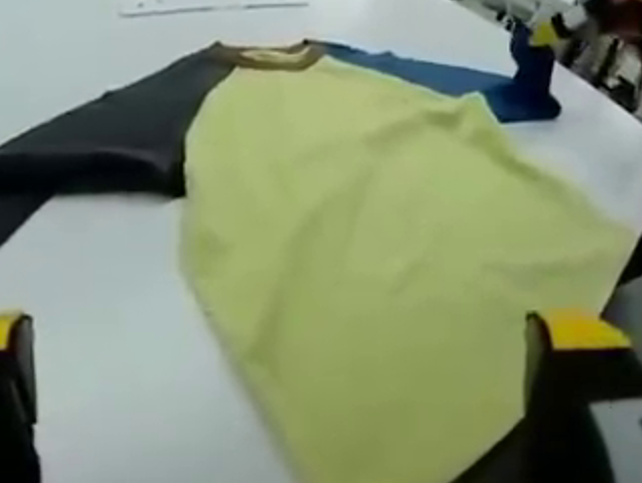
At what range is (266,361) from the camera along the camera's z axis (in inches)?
8.34

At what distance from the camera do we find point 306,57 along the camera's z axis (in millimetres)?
443

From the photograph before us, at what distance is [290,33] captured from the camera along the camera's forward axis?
0.497 m

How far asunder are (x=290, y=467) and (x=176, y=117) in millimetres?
273

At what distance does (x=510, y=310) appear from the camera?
26.7 centimetres

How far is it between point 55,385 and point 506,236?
31.8cm

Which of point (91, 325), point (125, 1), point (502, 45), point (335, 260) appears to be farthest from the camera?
point (502, 45)

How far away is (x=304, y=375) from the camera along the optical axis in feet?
0.695

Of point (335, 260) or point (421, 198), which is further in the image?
point (421, 198)

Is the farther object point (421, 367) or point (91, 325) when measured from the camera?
point (421, 367)

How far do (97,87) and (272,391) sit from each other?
0.307 meters

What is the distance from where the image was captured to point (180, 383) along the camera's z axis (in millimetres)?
193

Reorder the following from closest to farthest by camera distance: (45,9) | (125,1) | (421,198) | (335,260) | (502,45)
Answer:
1. (335,260)
2. (421,198)
3. (45,9)
4. (125,1)
5. (502,45)

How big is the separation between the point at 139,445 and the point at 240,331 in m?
0.082

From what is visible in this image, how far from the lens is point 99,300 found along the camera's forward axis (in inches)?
8.18

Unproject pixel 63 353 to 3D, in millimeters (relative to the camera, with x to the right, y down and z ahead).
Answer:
(-126, 64, 182)

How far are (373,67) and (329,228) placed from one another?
26.6 cm

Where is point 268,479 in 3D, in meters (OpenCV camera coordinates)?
(-0.020, 0.112, 0.173)

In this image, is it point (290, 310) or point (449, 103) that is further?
point (449, 103)

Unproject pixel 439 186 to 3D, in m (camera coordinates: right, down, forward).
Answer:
(0.099, -0.043, 0.341)

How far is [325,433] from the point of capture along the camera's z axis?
0.193 metres

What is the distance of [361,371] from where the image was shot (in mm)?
220

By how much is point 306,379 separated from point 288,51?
1.223 feet
